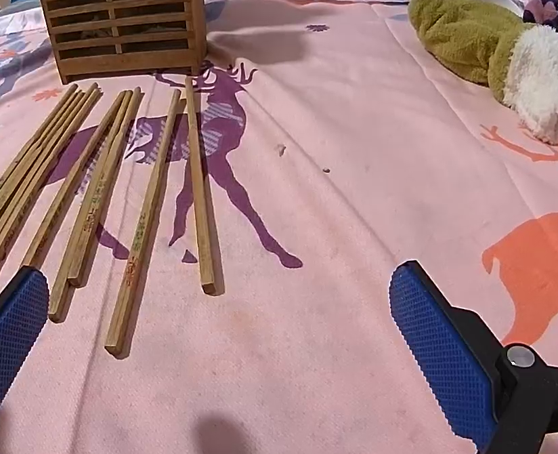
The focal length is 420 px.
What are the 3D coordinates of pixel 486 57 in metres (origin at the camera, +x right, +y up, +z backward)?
(0.176, 0.129, -0.292)

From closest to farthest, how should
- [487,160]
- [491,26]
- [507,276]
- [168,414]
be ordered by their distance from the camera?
[168,414]
[507,276]
[487,160]
[491,26]

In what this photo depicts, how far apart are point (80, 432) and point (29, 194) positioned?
15.6 centimetres

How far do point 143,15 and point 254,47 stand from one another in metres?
0.111

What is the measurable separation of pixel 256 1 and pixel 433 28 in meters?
0.251

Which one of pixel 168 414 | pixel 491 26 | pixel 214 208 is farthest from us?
pixel 491 26

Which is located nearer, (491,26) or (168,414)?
(168,414)

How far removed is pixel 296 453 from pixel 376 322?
65 millimetres

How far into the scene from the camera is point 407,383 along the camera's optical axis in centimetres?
15.3

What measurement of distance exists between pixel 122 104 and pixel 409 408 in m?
0.283

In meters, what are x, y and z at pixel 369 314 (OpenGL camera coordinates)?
(0.040, -0.039, -0.176)

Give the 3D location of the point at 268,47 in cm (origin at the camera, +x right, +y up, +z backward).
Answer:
(-0.7, 16.9, -36.9)

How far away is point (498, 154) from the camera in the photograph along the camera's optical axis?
0.816ft

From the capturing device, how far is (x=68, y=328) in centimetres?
16.8

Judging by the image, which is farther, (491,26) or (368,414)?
(491,26)

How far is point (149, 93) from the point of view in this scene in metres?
0.318

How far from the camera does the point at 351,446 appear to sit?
0.137 meters

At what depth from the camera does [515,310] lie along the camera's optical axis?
17.2cm

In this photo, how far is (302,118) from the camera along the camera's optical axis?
27.7 centimetres

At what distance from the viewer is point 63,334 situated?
166mm

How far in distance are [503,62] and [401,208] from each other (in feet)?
0.543

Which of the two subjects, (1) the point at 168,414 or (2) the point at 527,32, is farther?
(2) the point at 527,32

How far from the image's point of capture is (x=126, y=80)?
0.337 meters
